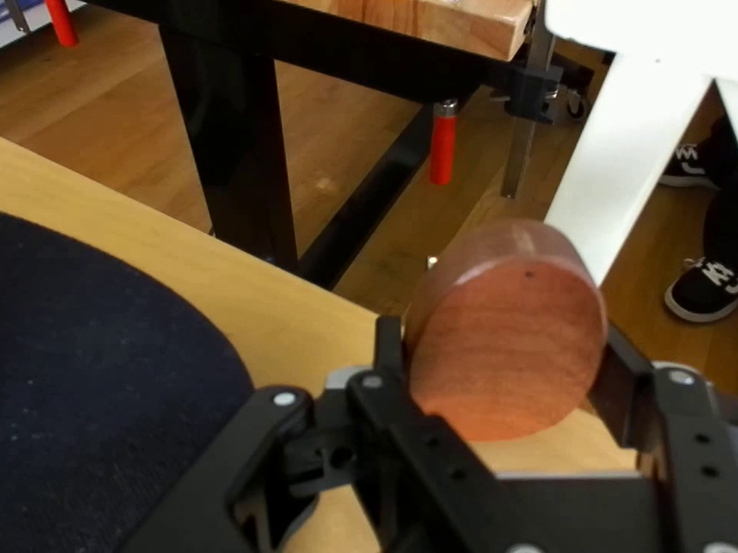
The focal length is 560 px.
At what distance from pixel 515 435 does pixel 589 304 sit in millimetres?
48

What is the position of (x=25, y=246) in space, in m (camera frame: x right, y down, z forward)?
(-0.088, -0.008, 0.148)

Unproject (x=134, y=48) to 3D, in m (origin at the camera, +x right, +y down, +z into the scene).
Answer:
(-0.736, -0.720, 1.816)

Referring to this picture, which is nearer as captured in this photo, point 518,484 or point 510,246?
point 518,484

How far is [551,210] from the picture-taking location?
230 millimetres

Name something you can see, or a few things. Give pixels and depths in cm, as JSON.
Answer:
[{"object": "floor", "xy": [322, 160], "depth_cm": 146.0}]

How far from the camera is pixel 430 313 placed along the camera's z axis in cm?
14.4

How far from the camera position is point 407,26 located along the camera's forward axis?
426 mm

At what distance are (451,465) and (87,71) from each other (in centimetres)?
195.4

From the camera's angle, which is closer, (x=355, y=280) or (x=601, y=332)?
(x=601, y=332)

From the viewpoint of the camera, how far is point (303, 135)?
1532mm

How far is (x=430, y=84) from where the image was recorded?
46.1 cm

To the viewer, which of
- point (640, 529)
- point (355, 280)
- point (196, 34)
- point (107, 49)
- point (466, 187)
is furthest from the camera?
point (107, 49)

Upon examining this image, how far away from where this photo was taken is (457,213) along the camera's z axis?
52.96 inches

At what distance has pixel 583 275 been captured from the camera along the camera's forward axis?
13.7cm

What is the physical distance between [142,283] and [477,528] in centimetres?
10.9

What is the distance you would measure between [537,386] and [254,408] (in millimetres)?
80

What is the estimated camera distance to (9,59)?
176.3 centimetres
